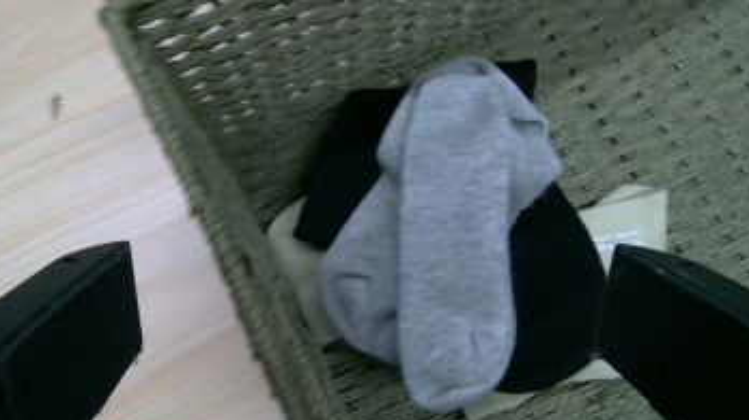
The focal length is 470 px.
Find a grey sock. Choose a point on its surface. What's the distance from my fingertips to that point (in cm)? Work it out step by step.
Where the fingertips would meet: at (377, 267), depth ≈ 11.2 cm
Grey sock: at (416, 294), depth ≈ 16.9 cm
Forward = object depth - fingertip depth = 16.9 - 11.2 = 5.7 cm
Right of the fingertips ≈ 1.9 cm
Down from the fingertips ≈ 1.1 cm
Distance = √(forward² + right² + down²) = √(5.7² + 1.9² + 1.1²) = 6.1 cm
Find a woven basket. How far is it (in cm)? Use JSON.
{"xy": [666, 70], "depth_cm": 24.1}
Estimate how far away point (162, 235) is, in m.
0.25
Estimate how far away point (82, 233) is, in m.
0.25
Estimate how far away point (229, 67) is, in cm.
18.1
